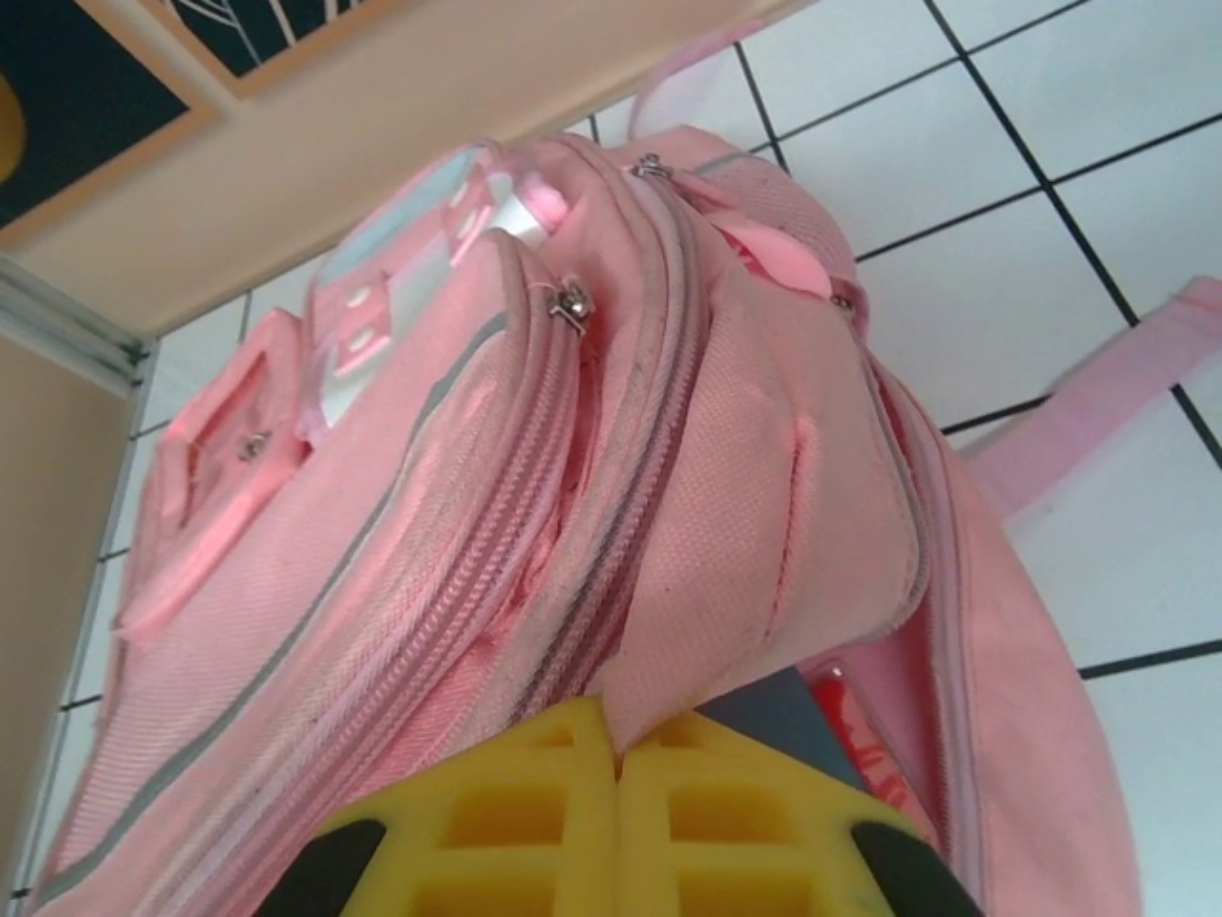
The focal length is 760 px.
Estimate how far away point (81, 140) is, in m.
0.508
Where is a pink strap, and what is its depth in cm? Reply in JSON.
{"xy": [1104, 392], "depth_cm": 28.0}
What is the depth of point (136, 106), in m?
0.494
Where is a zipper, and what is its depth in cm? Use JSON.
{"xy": [461, 606], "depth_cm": 12.1}
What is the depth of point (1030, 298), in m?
0.308
